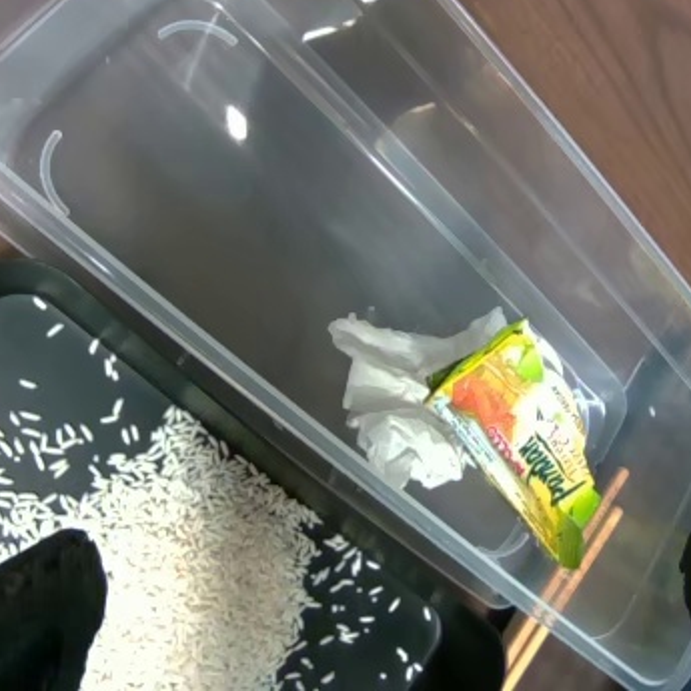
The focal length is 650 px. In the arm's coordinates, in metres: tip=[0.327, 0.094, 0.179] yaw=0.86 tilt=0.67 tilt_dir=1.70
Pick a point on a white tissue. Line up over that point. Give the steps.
White tissue: at (413, 453)
Where the gripper would land: (168, 424)
Offset right in the picture ≈ 0.089 m
Offset up in the picture ≈ -0.012 m
Picture right, in the arm's axes = (cos(yaw), sin(yaw)) = (cos(0.86), sin(0.86)) = (0.652, 0.758)
Picture up, in the arm's axes = (-sin(yaw), cos(yaw)) = (-0.758, 0.652)
Move = offset right · picture right + offset up · picture up = 0.089 · (0.652, 0.758) + (-0.012) · (-0.758, 0.652) = (0.067, 0.060) m
Target = tip + move = (0.327, 0.094) + (0.067, 0.060) = (0.394, 0.154) m
Distance to move = √(0.067² + 0.060²) = 0.090 m
Lined up before moving (within 0.02 m)? 0.090 ≥ 0.02, so no
